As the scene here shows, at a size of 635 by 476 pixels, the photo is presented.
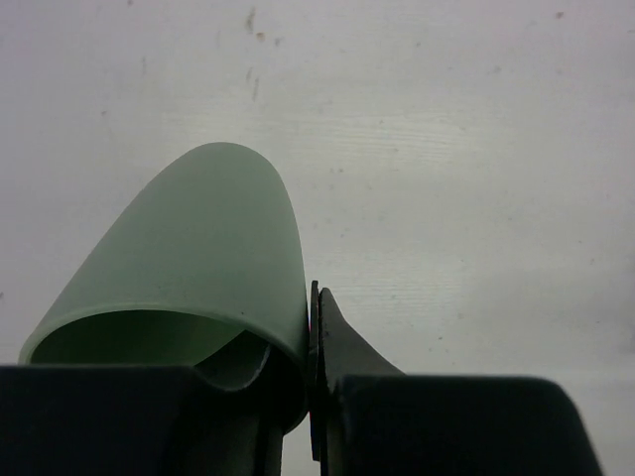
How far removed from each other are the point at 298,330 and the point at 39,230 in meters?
0.337

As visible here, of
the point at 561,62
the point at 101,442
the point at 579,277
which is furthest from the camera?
the point at 579,277

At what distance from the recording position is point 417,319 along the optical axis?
38.4 cm

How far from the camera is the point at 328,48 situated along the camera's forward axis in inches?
12.83

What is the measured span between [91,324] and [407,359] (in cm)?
32.6

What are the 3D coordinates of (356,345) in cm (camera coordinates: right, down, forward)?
(0.8, 2.4, 9.1)

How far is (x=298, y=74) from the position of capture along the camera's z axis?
32.8 cm

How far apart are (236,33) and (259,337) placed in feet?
0.986

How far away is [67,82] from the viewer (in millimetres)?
314

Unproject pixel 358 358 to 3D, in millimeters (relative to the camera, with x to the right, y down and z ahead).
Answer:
(7, 25, 83)

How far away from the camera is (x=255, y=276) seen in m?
0.103

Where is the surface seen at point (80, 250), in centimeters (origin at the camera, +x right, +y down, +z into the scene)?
(-21.7, 0.8, 34.2)

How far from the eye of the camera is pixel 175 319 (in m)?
0.144

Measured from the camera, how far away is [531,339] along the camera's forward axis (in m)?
0.401

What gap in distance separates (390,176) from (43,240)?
314mm

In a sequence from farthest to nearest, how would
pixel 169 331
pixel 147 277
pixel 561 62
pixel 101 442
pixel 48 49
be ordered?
pixel 561 62, pixel 48 49, pixel 169 331, pixel 147 277, pixel 101 442

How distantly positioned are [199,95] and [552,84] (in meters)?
0.314

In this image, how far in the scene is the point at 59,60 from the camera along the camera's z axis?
1.017ft

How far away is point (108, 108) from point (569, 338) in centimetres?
49.6

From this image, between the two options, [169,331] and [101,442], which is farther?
[169,331]

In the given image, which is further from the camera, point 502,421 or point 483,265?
point 483,265

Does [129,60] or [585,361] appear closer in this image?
[129,60]

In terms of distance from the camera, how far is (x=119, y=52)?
0.313 m
